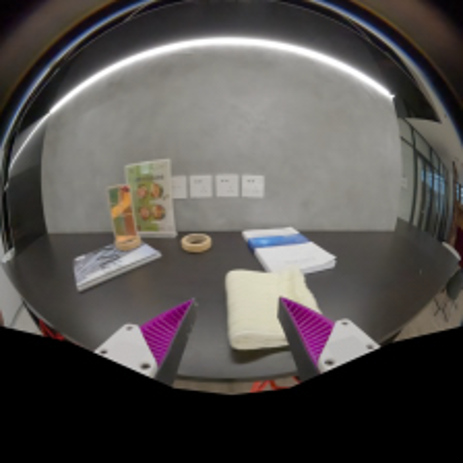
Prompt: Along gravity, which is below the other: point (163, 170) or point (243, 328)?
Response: point (243, 328)

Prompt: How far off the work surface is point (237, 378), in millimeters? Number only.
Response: 0

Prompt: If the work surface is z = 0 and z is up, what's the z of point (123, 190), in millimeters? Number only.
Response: 215

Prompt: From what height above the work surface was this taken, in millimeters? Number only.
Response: 270

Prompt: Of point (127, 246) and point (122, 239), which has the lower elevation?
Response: point (127, 246)

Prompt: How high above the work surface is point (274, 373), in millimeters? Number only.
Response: 0

